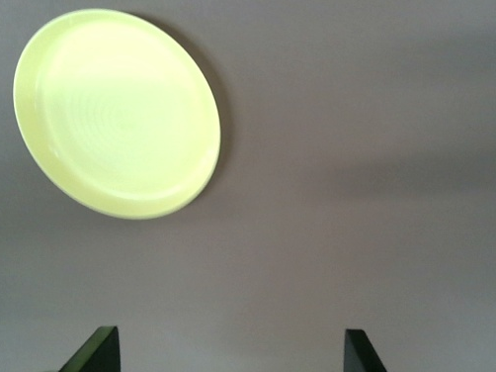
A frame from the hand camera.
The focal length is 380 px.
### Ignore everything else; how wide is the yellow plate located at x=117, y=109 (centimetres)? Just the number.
18.8

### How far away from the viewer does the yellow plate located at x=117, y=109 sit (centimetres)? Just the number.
34.4

